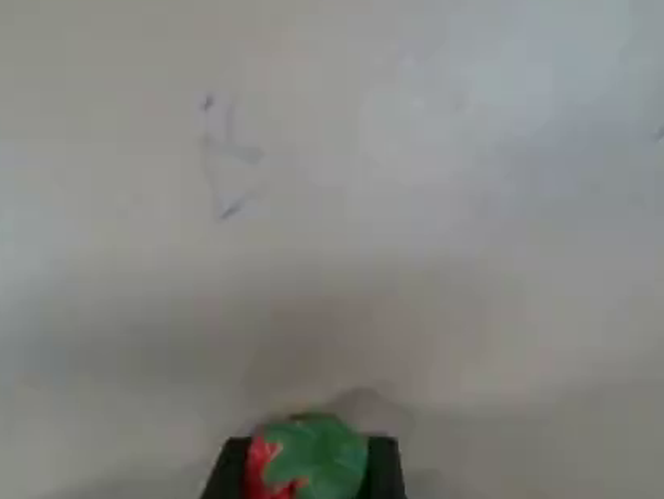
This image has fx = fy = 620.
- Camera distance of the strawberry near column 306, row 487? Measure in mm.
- 127 millimeters
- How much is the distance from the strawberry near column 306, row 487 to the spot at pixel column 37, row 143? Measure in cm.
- 11.2 centimeters
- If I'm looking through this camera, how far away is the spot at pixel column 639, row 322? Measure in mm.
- 162 millimeters
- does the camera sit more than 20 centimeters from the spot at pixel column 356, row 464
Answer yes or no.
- no
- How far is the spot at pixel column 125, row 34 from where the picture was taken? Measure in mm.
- 162 millimeters
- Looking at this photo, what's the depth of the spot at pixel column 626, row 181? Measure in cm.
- 16.0 centimeters
